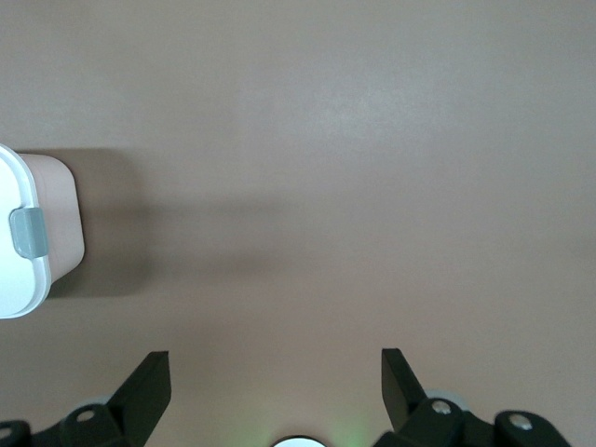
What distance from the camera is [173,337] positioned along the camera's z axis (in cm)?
65.5

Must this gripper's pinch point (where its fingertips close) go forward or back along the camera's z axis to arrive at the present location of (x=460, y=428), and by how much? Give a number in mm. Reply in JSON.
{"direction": "back", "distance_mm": 67}

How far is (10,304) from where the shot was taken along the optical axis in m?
0.480

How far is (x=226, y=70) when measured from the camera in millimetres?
562

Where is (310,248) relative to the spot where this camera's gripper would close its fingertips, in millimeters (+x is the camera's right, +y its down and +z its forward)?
(29, -20, 455)

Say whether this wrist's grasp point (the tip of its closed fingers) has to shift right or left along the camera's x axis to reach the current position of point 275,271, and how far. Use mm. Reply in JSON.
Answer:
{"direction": "left", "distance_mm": 33}

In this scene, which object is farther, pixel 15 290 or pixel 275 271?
pixel 275 271

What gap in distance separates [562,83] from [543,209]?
0.200 meters

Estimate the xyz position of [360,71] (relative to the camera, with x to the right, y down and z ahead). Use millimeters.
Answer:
(95, -241, 561)

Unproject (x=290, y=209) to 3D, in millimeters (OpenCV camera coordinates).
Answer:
(-17, -25, 606)

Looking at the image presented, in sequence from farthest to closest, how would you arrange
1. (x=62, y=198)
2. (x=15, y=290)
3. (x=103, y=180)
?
(x=103, y=180)
(x=62, y=198)
(x=15, y=290)

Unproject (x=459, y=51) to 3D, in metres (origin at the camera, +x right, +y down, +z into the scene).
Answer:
(0.247, -0.269, 0.554)

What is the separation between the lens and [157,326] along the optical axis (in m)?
0.651

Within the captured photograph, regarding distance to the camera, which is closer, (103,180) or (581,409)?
(103,180)

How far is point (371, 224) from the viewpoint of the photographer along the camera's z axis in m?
0.610

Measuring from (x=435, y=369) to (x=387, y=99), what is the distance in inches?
19.30

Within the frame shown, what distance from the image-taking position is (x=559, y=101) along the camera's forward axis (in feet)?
1.863

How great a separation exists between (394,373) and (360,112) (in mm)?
507

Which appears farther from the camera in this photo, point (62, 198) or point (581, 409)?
point (581, 409)

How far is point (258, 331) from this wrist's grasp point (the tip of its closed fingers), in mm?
510

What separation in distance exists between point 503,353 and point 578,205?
0.291 meters

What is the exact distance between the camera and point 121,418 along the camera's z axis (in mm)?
113

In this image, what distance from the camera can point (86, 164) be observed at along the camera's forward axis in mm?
592

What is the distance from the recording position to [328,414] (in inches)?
27.02

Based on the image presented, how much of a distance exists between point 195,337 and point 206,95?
1.384 feet

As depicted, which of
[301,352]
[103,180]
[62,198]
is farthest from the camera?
[301,352]

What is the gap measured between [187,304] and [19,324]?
1.031ft
